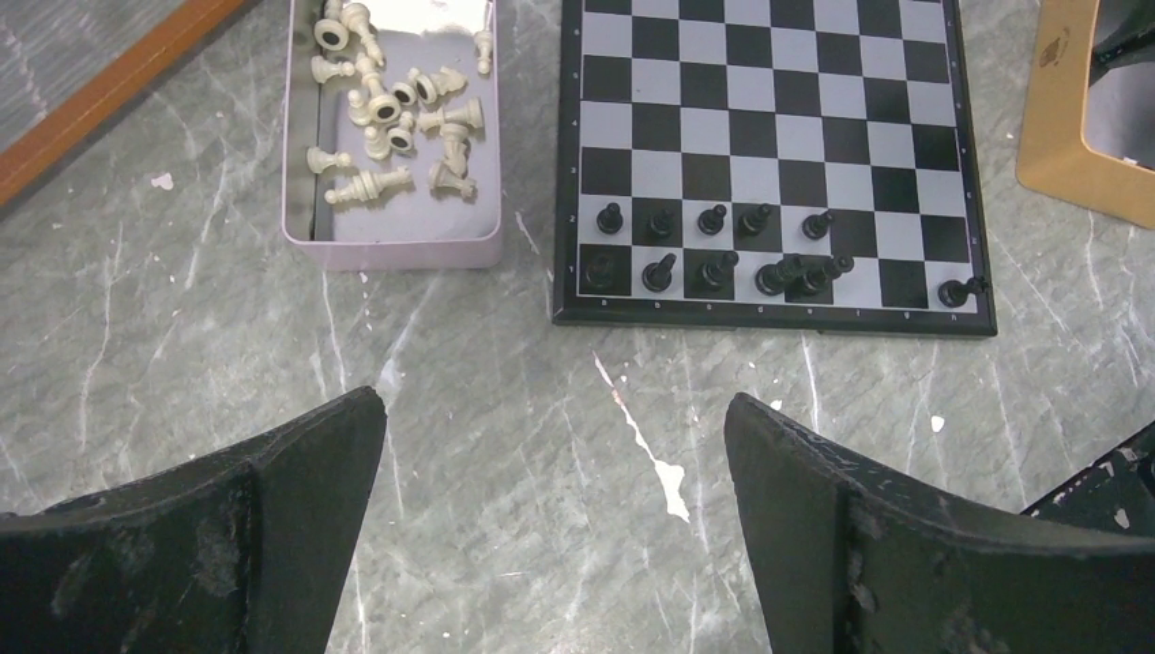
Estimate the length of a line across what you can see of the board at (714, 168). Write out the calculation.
Actual span ≈ 27.9 cm
Edge pixels: (559, 168), (977, 168)
Apparent span = 977 − 559 = 418 px
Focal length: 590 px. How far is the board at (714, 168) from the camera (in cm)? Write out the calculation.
Distance = focal length × actual span ÷ apparent span = 590 × 27.9 ÷ 418 = 39.4 cm
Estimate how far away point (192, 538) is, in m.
0.07
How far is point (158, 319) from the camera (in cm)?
33.9
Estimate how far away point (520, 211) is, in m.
0.37
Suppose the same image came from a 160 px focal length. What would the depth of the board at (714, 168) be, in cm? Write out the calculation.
Distance = focal length × actual span ÷ apparent span = 160 × 27.9 ÷ 418 = 10.7 cm
